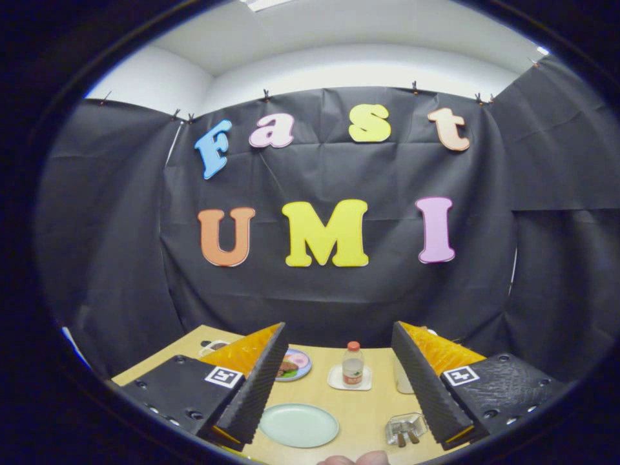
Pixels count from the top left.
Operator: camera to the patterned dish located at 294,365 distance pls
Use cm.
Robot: 59.1 cm
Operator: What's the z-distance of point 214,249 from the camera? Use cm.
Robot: 93.3 cm
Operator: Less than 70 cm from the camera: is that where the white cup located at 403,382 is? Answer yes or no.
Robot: yes
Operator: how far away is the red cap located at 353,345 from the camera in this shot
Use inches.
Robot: 17.0 in
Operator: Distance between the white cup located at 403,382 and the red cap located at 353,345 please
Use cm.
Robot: 20.5 cm
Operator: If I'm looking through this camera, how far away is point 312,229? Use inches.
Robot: 33.3 in
